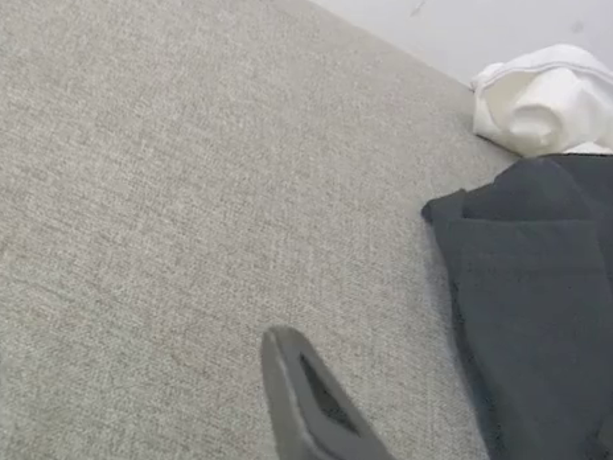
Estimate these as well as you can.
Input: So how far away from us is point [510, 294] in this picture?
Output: The distance from the camera to point [510, 294] is 23.7 cm.
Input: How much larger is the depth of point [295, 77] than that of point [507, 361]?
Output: Along the optical axis, point [295, 77] is offset behind point [507, 361] by 8.6 cm.
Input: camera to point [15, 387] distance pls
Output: The photo places point [15, 387] at a depth of 14.4 cm.
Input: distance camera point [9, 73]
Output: In camera coordinates, point [9, 73] has a depth of 20.7 cm.
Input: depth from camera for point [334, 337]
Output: Relative to the camera, point [334, 337] sits at a depth of 20.7 cm.
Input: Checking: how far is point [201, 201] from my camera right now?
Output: From the lens, point [201, 201] is about 21.4 cm away.
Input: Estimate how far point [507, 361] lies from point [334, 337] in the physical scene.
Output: Point [334, 337] and point [507, 361] sit about 5.7 cm from each other.
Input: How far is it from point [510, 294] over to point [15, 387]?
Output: Measured point to point, point [510, 294] and point [15, 387] are 16.4 cm apart.
